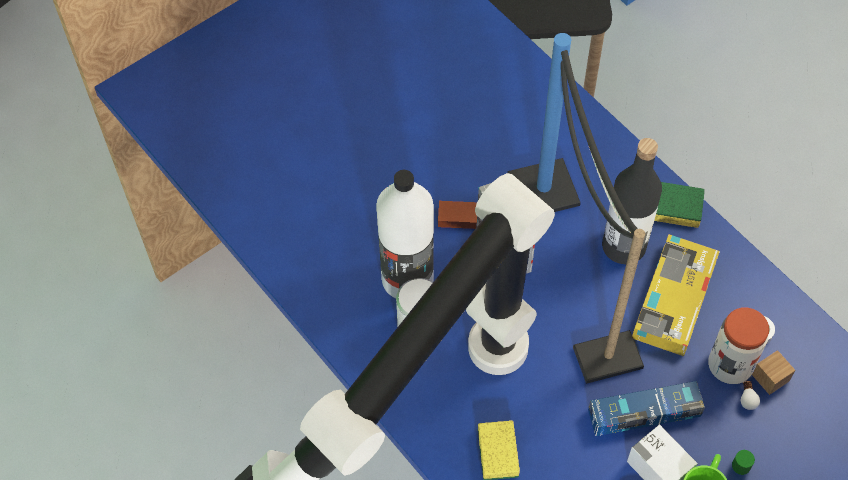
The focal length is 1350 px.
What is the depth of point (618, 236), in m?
2.233
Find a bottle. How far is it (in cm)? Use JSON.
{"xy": [636, 201], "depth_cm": 213.5}
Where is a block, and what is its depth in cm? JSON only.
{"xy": [773, 372], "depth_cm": 215.1}
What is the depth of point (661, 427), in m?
2.084
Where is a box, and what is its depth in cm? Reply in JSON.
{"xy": [660, 457], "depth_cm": 206.0}
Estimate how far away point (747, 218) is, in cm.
321.5
